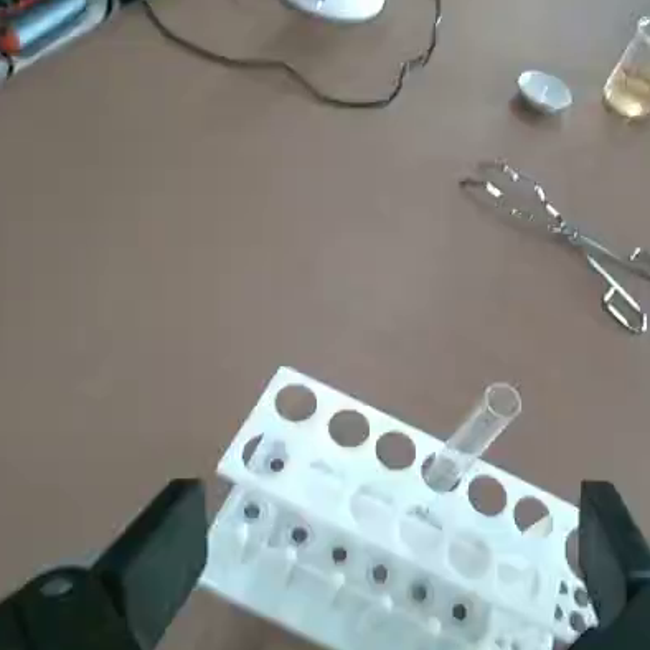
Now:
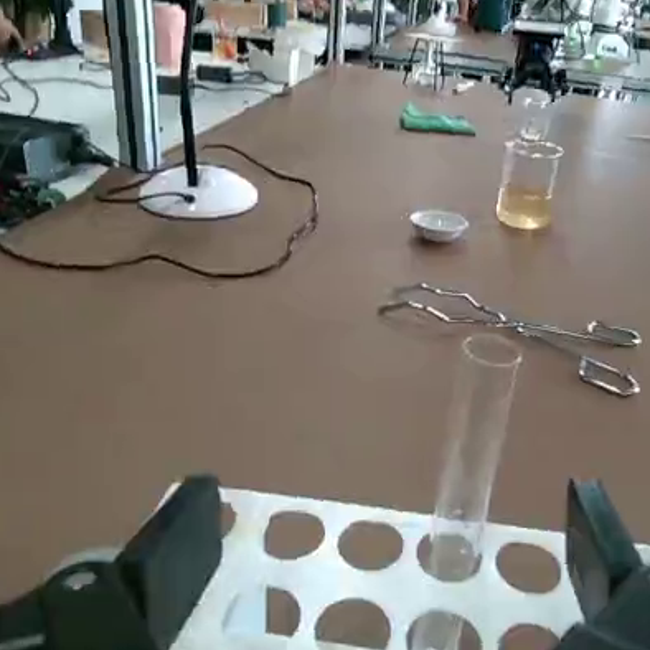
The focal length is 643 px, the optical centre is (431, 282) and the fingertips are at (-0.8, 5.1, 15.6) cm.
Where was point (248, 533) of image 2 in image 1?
[319, 419]
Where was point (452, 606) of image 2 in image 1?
[432, 506]
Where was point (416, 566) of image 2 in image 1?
[419, 474]
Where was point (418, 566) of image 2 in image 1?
[420, 474]
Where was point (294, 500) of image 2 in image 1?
[353, 401]
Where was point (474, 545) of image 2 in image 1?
[461, 470]
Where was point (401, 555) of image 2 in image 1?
[411, 462]
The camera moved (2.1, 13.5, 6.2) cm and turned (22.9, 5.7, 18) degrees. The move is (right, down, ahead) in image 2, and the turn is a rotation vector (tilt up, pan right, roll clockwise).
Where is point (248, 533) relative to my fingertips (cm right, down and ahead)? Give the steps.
In image 1: (319, 419)
Lens distortion: small
Corrected for the turn = (319, 419) rotated by (-22.9, -5.7, -18) degrees = (328, 783)
Disparity in y = 783 - 533 = 250 px
Pixels from centre = 783 - 282 = 501 px
Depth = (focal length * move down - pixels from centre * move ahead) / disparity = (643 * 13.5 - 501 * 6.2) / 250 = (8680.5 - 3106.2) / 250 = 5574.3 / 250 = 22.3 cm
Right of the camera = (x - centre x) * depth / focal length = (248 - 431) * 22.3 / 643 = -6.3 cm
Down from the camera = (y - centre y) * depth / focal length = (533 - 282) * 22.3 / 643 = 8.7 cm
From the fingertips = (right, down, depth) - fingertips = (-6.3, 8.7, 22.3) - (-0.8, 5.1, 15.6) = (-5.5, 3.6, 6.7) cm
Between the fingers? no
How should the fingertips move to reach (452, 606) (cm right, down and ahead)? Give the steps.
In image 1: (432, 506)
Lens distortion: small
Corrected for the turn = (432, 506) rotated by (-22.9, -5.7, -18) degrees = (495, 853)
Disparity in y = 853 - 606 = 247 px
Pixels from centre = 853 - 282 = 571 px
Depth = (focal length * move down - pixels from centre * move ahead) / disparity = (643 * 13.5 - 571 * 6.2) / 247 = (8680.5 - 3540.2) / 247 = 5140.3 / 247 = 20.8 cm
Right of the camera = (x - centre x) * depth / focal length = (452 - 431) * 20.8 / 643 = 0.7 cm
Down from the camera = (y - centre y) * depth / focal length = (606 - 282) * 20.8 / 643 = 10.5 cm
From the fingertips = (right, down, depth) - fingertips = (0.7, 10.5, 20.8) - (-0.8, 5.1, 15.6) = (1.5, 5.4, 5.2) cm
Between the fingers? no
